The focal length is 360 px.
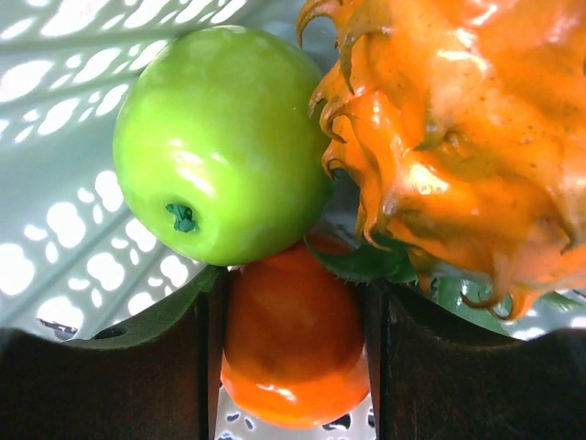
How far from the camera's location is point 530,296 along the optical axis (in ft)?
0.271

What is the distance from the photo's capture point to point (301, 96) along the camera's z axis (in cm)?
10.7

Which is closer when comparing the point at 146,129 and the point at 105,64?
the point at 146,129

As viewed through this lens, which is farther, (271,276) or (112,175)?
(112,175)

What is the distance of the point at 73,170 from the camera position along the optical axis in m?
0.204

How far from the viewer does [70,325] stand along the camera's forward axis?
297mm

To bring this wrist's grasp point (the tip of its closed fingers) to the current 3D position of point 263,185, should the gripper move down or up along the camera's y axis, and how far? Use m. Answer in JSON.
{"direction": "up", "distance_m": 0.027}

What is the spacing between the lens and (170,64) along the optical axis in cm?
10.4

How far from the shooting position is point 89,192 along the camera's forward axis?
0.692 feet

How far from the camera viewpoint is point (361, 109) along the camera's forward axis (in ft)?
0.262

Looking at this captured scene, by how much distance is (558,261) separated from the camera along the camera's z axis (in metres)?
0.073

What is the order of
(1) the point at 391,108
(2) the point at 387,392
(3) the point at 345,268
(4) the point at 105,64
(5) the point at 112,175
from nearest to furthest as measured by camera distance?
(1) the point at 391,108
(2) the point at 387,392
(3) the point at 345,268
(4) the point at 105,64
(5) the point at 112,175

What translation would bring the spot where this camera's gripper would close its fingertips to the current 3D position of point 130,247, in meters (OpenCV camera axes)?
(-0.107, -0.002, 0.081)

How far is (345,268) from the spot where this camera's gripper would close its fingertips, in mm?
36

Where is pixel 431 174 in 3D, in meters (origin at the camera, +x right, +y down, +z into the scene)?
(0.028, -0.011, 0.076)

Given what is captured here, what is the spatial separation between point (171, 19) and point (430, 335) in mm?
154

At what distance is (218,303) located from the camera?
0.375 feet

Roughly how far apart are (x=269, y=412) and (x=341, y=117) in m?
0.095

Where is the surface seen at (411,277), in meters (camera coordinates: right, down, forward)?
(0.035, 0.016, 0.111)

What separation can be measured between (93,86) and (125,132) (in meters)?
0.092

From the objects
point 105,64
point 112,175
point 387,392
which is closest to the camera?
point 387,392

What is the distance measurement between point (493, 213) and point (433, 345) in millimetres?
30

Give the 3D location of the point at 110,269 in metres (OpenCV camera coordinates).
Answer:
(-0.131, 0.031, 0.247)

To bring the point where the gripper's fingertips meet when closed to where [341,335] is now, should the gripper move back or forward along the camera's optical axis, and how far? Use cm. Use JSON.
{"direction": "back", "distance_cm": 3.0}

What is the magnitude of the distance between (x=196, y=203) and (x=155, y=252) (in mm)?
140

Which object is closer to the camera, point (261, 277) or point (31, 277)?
point (261, 277)

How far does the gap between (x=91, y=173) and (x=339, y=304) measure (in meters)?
0.164
